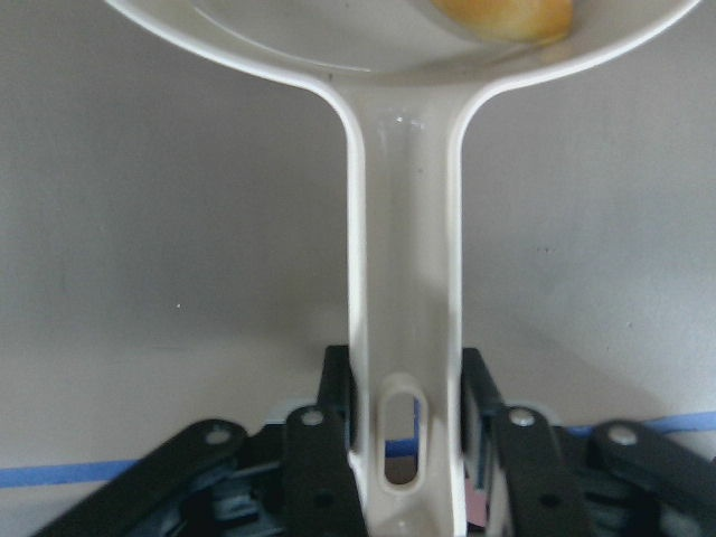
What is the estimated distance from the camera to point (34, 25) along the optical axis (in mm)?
190

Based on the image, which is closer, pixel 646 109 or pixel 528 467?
pixel 528 467

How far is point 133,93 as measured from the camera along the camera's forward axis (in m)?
0.198

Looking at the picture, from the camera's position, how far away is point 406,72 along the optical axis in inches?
6.36

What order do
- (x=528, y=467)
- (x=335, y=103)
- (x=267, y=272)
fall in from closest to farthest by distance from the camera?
1. (x=528, y=467)
2. (x=335, y=103)
3. (x=267, y=272)

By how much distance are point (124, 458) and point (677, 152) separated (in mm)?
280

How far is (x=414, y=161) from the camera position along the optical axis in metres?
0.146

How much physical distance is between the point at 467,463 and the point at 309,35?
0.139 metres

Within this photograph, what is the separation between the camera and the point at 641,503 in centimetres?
9.9

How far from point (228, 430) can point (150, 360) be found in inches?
5.31

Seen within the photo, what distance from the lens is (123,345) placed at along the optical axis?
0.220 m

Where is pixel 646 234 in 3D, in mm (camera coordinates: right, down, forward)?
(127, -15, 233)

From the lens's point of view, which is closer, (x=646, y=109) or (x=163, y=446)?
(x=163, y=446)

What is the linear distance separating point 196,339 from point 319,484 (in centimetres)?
15.0

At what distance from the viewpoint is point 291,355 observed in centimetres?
22.7

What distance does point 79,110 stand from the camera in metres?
0.197

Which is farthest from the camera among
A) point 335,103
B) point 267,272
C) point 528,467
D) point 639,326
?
point 639,326

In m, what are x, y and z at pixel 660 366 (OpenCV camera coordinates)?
(0.141, 0.047, 0.244)

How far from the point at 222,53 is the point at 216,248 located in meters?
0.092

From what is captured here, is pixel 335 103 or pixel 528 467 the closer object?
pixel 528 467

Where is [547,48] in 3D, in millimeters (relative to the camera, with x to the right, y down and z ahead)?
(57, -67, 158)

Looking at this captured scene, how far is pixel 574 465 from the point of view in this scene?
10.4 cm

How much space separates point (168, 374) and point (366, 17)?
0.164 meters
